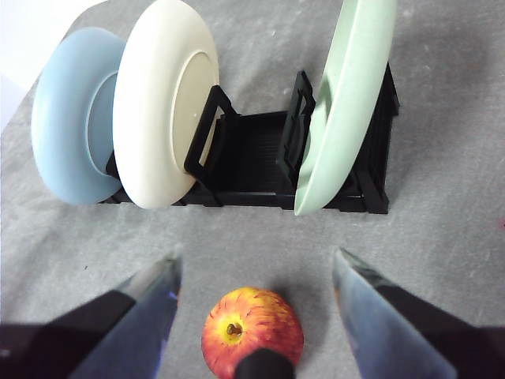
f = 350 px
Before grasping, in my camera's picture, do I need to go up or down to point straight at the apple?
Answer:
down
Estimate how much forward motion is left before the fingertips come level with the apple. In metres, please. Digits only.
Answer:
0.078
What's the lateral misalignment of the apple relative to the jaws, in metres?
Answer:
left 0.005
